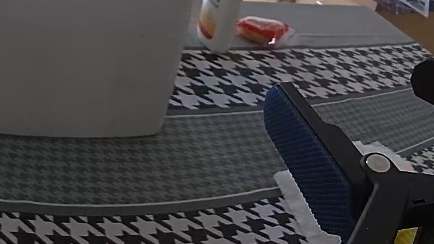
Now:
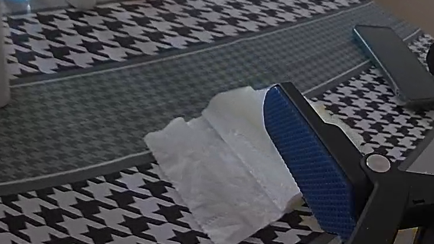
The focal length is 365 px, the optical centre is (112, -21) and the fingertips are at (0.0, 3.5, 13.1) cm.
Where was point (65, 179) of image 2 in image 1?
[209, 204]
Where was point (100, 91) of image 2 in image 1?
[237, 131]
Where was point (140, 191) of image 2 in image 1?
[269, 220]
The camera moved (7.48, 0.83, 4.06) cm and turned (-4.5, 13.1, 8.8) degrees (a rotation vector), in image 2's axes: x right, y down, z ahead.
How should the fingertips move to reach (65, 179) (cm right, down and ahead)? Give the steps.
In image 1: (209, 204)
Lens distortion: too large to triangulate
Depth ≈ 22.2 cm
Right of the camera ≈ -3.3 cm
Down from the camera ≈ 13.7 cm
Offset = (right, down, depth) - fingertips = (-3.3, 13.7, 22.2) - (0.0, 3.5, 13.1) = (-3.3, 10.2, 9.1) cm
Between the fingers? no
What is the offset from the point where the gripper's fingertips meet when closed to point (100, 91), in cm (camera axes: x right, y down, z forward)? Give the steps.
In image 1: (237, 131)
Lens distortion: too large to triangulate
Depth ≈ 30.9 cm
Right of the camera ≈ -1.1 cm
Down from the camera ≈ 9.8 cm
Offset = (right, down, depth) - fingertips = (-1.1, 9.8, 30.9) - (0.0, 3.5, 13.1) = (-1.1, 6.3, 17.8) cm
Between the fingers? no
